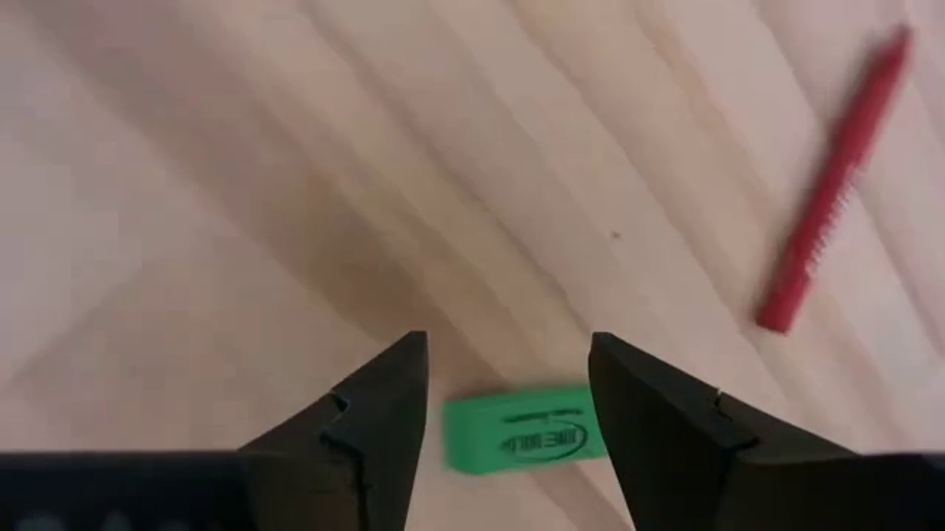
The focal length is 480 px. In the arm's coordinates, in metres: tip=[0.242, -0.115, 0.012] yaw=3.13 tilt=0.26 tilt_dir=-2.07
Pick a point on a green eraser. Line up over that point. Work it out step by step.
Green eraser: at (520, 432)
Spot straight below the gripper: (499, 327)
Error right in the image: about 0.005 m
Error up in the image: about -0.028 m
Image right, in the arm's axes = (cos(yaw), sin(yaw)) = (cos(3.13), sin(3.13)) = (-1.000, 0.012)
Image up, in the arm's axes = (-sin(yaw), cos(yaw)) = (-0.012, -1.000)
Move = error right * image right + error up * image up = 0.005 * (-1.000, 0.012) + (-0.028) * (-0.012, -1.000) = (-0.005, 0.028) m
Goal = tip + move = (0.242, -0.115) + (-0.005, 0.028) = (0.237, -0.087) m
Length of the move = sqrt((-0.005)^2 + 0.028^2) = 0.028 m
Lined up before moving (within 0.02 m)? 0.028 >= 0.02, so no
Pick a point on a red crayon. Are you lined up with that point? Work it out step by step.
Red crayon: at (832, 186)
Spot straight below the gripper: (499, 327)
Error right in the image: about 0.094 m
Error up in the image: about 0.039 m
Image right, in the arm's axes = (cos(yaw), sin(yaw)) = (cos(3.13), sin(3.13)) = (-1.000, 0.012)
Image up, in the arm's axes = (-sin(yaw), cos(yaw)) = (-0.012, -1.000)
Move = error right * image right + error up * image up = 0.094 * (-1.000, 0.012) + 0.039 * (-0.012, -1.000) = (-0.094, -0.038) m
Goal = tip + move = (0.242, -0.115) + (-0.094, -0.038) = (0.148, -0.153) m
Length of the move = sqrt((-0.094)^2 + (-0.038)^2) = 0.101 m
Lined up (within 0.02 m)? 0.101 >= 0.02, so no
